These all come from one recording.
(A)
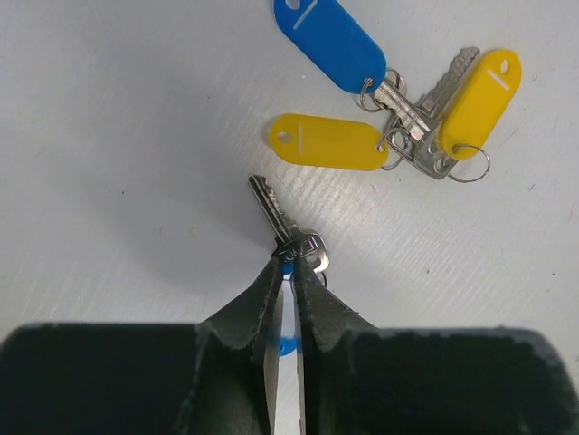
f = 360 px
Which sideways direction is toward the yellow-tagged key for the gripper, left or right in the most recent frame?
right
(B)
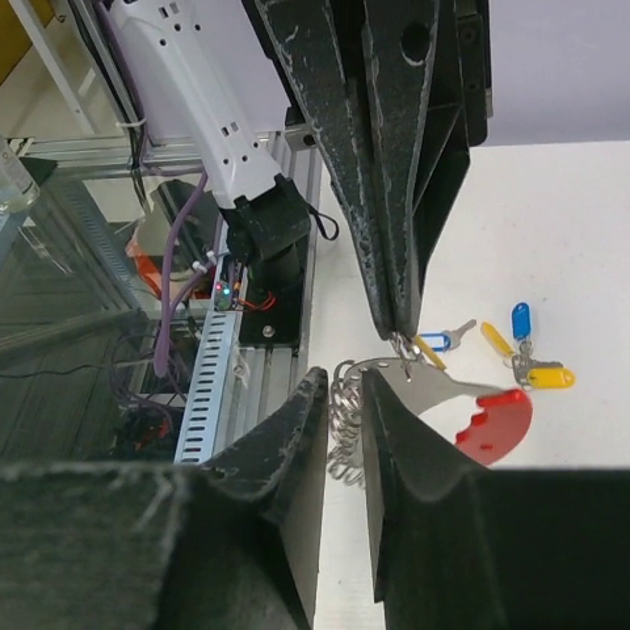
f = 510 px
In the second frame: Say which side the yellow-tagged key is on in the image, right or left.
right
